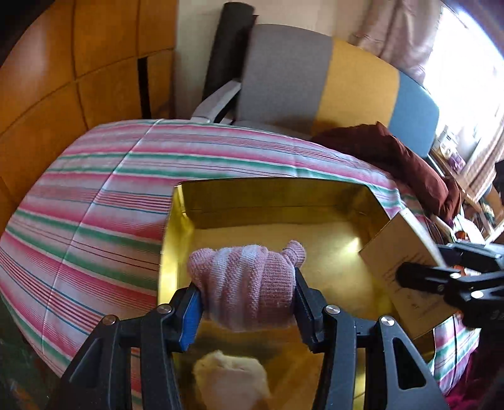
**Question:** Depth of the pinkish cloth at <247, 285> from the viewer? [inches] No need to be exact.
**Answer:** Maybe 4 inches.

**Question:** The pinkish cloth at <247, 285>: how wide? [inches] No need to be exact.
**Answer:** Somewhere near 2 inches.

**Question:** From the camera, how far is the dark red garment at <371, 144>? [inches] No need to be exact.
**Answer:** Roughly 17 inches.

